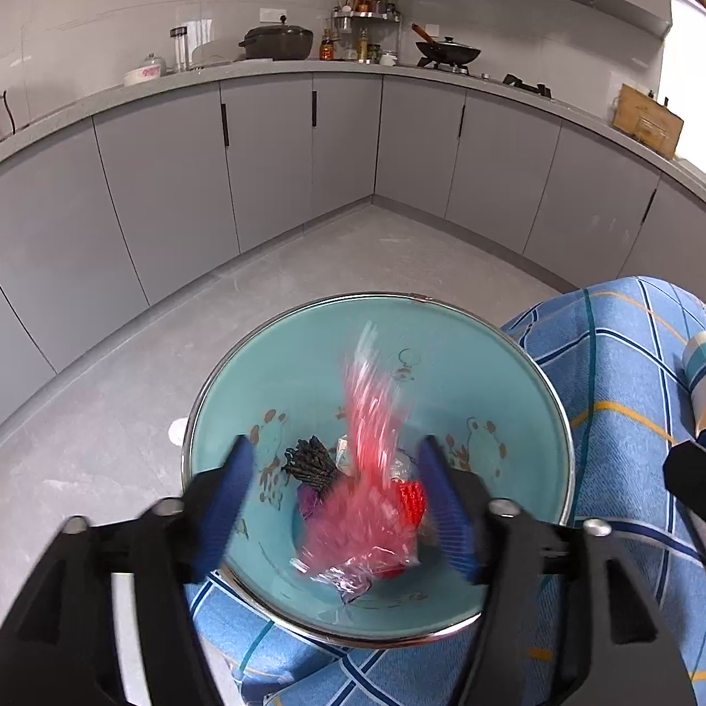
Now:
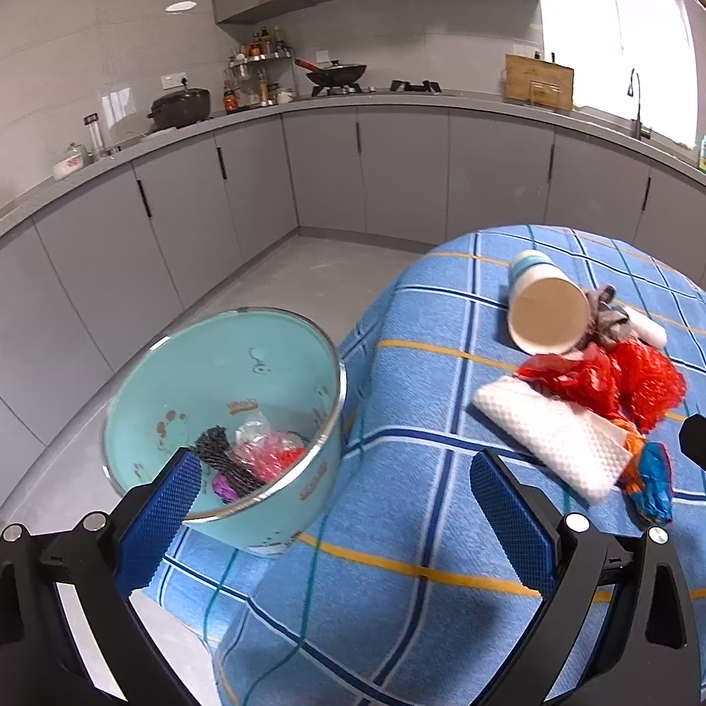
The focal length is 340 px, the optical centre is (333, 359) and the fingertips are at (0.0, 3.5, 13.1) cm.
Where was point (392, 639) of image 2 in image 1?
out of view
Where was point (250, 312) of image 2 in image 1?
[427, 305]
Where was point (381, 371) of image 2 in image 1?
[610, 443]
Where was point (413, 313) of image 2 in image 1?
[625, 372]
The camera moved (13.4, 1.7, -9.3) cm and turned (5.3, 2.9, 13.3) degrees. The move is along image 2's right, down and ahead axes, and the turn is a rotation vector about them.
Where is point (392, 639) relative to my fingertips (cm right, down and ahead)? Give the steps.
In image 1: out of view, so can't triangulate
Depth: about 13.6 cm
Right of the camera: about 3.2 cm
Down from the camera: about 15.3 cm
From the fingertips = (right, down, depth) - fingertips = (3.2, 15.3, 13.6) - (0.0, 3.5, 13.1) = (3.2, 11.8, 0.5) cm
Between the fingers? no
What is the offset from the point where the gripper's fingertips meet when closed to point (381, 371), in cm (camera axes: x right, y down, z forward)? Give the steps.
In image 1: (610, 443)
Lens distortion: too large to triangulate
Depth: about 24.8 cm
Right of the camera = (x - centre x) * depth / focal length = (381 - 333) * 24.8 / 340 = 3.5 cm
Down from the camera = (y - centre y) * depth / focal length = (371 - 359) * 24.8 / 340 = 0.9 cm
From the fingertips = (right, down, depth) - fingertips = (3.5, 0.9, 24.8) - (0.0, 3.5, 13.1) = (3.5, -2.6, 11.7) cm
Between the fingers? no
